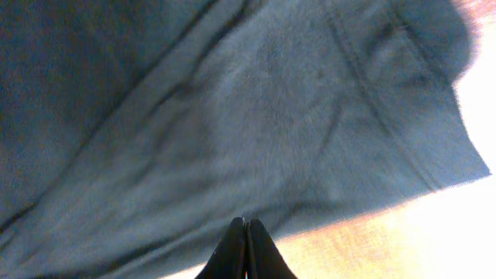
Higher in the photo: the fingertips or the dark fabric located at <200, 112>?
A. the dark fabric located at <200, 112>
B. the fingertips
A.
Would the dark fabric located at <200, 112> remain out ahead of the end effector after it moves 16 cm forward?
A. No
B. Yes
A.
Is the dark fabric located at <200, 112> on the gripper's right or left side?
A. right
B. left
B.
